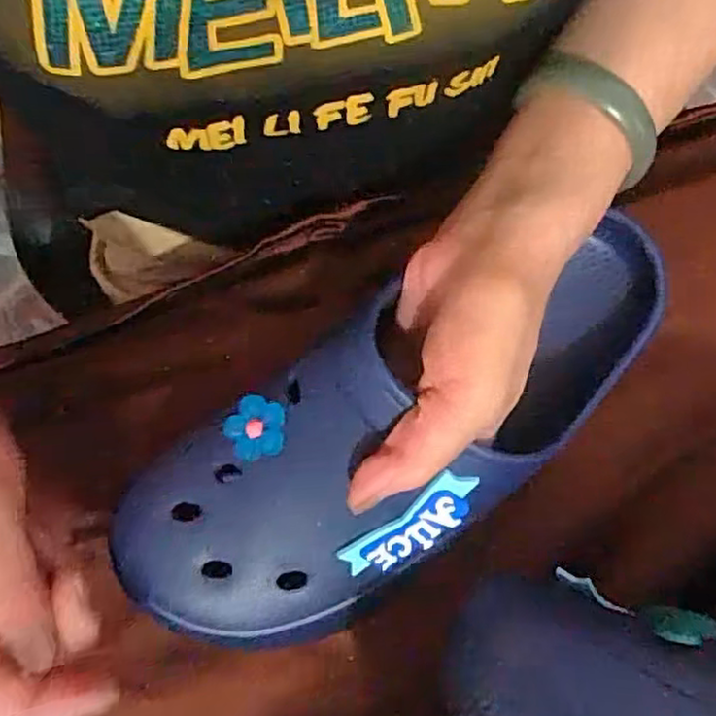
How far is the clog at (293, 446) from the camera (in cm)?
26.8
